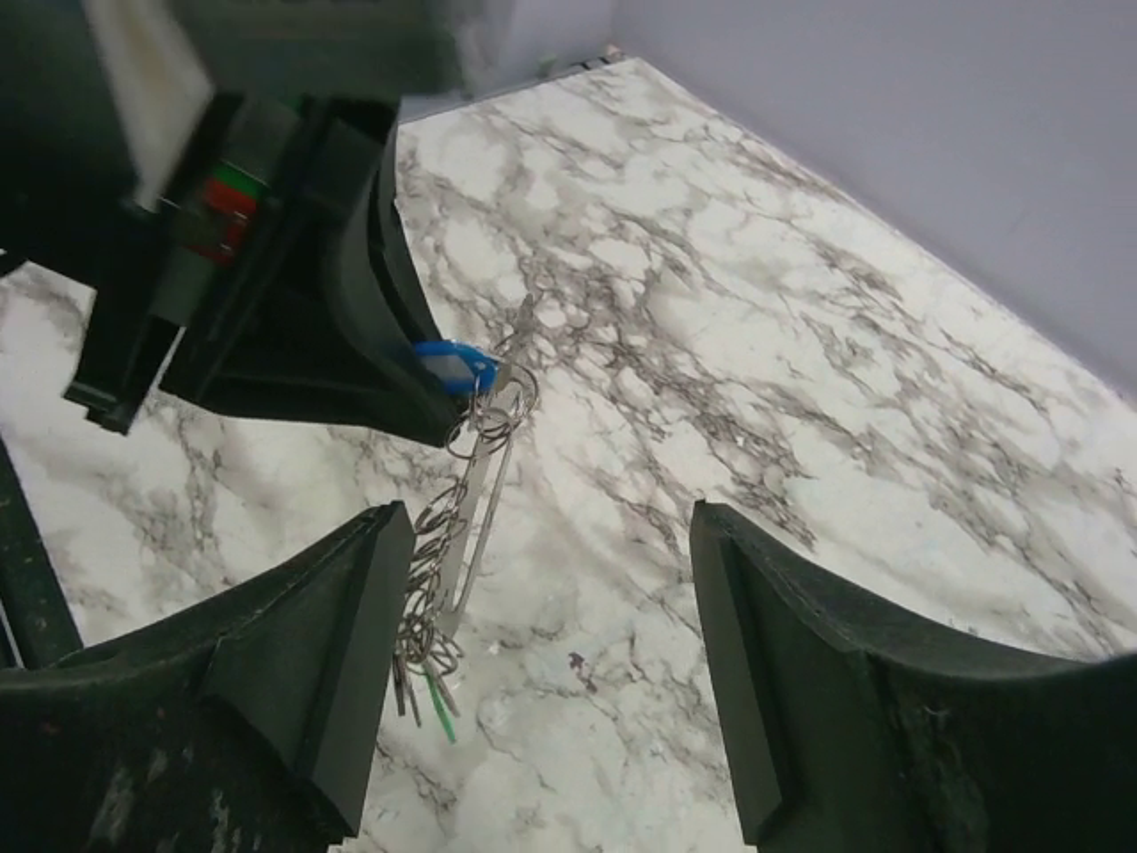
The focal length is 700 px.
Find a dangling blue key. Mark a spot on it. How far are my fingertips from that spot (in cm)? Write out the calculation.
Where the fingertips would meet: pixel (546, 523), depth ≈ 14.9 cm
Dangling blue key: pixel (464, 368), depth ≈ 21.3 cm
Forward = object depth − fingertip depth = 21.3 − 14.9 = 6.4 cm
Right of the fingertips ≈ -2.8 cm
Down from the fingertips ≈ -3.9 cm
Straight-line distance = √(forward² + right² + down²) = √(6.4² + (-2.8)² + (-3.9)²) = 8.0 cm
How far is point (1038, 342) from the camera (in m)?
0.587
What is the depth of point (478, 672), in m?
0.378
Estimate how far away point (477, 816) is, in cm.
33.7
